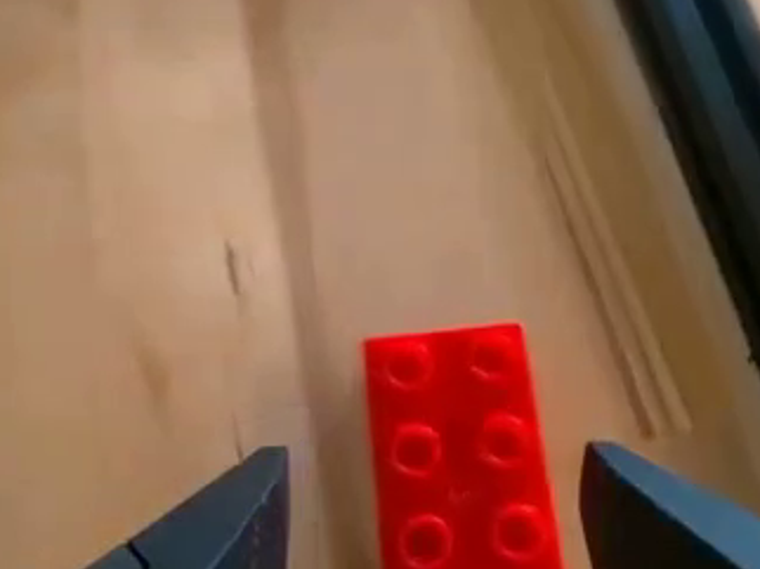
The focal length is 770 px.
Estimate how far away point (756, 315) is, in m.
0.173
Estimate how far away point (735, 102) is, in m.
0.182
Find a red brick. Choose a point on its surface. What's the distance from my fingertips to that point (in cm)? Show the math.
Where the fingertips would meet: at (445, 473), depth ≈ 10.9 cm
Red brick: at (468, 504), depth ≈ 13.7 cm
Forward = object depth - fingertip depth = 13.7 - 10.9 = 2.8 cm
Right of the fingertips ≈ 0.7 cm
Down from the fingertips ≈ 1.0 cm
Total distance = √(forward² + right² + down²) = √(2.8² + 0.7² + 1.0²) = 3.1 cm
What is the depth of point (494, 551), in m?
0.134
